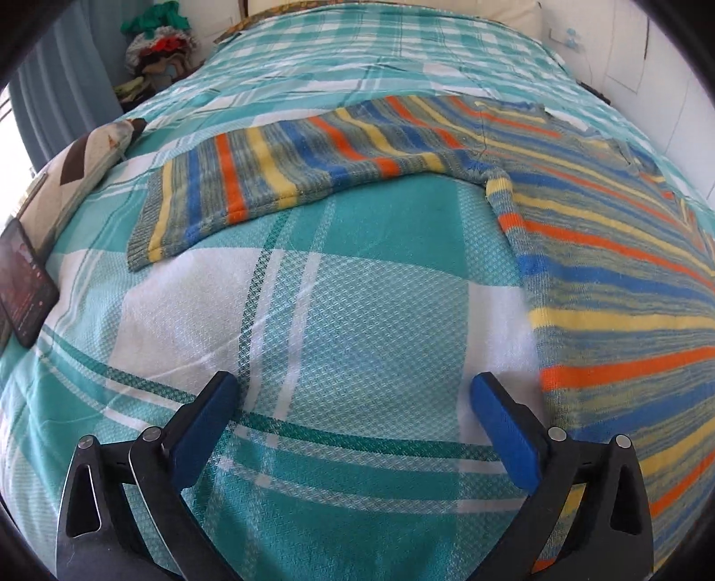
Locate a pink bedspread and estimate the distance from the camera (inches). I can't see the pink bedspread here.
Give a pixel on the checked bedspread, and its distance along the optical axis in inches. (313, 313), 4.0 inches
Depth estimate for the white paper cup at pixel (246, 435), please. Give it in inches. I don't see any white paper cup in this image.
